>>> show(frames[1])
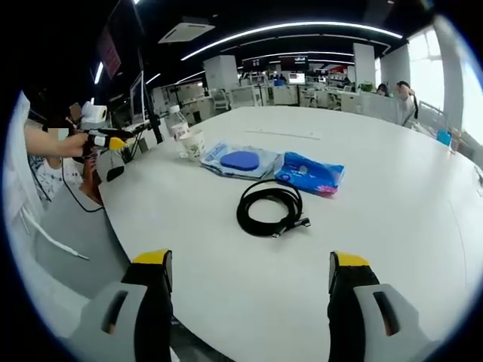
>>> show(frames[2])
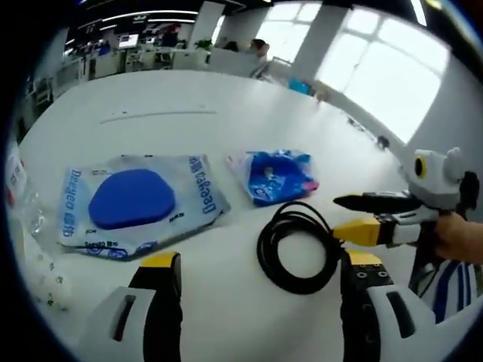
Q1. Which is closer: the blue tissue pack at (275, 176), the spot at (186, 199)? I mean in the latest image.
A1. the spot at (186, 199)

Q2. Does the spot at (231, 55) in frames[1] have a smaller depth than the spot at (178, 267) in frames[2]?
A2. no

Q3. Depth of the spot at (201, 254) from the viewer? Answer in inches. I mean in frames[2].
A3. about 5.8 inches

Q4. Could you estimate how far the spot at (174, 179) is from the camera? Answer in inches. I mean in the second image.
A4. about 7.5 inches

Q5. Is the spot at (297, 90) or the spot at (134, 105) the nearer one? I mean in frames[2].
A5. the spot at (134, 105)

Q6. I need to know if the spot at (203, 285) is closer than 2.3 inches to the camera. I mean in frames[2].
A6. no

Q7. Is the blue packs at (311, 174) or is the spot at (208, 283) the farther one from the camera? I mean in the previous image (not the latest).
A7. the blue packs at (311, 174)

